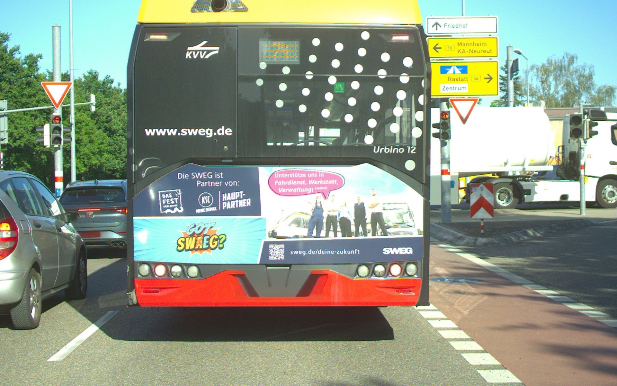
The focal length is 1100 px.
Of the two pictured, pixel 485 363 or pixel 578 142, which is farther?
pixel 578 142

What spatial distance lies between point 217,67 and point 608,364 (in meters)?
4.00

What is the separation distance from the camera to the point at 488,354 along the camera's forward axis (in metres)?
9.36

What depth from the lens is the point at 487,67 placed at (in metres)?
30.6

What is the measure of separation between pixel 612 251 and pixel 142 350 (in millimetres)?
13584

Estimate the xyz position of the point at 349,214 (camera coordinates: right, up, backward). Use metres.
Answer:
(0.35, -0.21, -9.06)

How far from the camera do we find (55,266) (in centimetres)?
1139

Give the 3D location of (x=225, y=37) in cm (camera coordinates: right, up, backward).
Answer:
(-66, 123, -901)

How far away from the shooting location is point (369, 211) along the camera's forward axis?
908 cm

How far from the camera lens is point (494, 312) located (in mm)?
12060

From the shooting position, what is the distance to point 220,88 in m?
9.03

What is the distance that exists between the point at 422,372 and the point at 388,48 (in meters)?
2.63

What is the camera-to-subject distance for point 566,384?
801 centimetres

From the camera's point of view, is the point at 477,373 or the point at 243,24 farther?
the point at 243,24

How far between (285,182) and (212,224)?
77 centimetres

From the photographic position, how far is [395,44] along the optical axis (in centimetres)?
910

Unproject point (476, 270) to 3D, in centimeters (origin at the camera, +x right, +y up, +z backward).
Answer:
(266, -126, -1718)

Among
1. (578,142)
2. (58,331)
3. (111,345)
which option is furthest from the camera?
(578,142)

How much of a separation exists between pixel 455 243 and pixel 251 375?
15.3 meters

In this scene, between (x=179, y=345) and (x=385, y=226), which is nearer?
(x=385, y=226)

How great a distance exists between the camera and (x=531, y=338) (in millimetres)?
10202

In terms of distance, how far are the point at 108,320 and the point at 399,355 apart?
3.58 metres

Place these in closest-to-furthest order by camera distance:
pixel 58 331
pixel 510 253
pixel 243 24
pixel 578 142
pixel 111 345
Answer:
pixel 243 24, pixel 111 345, pixel 58 331, pixel 510 253, pixel 578 142
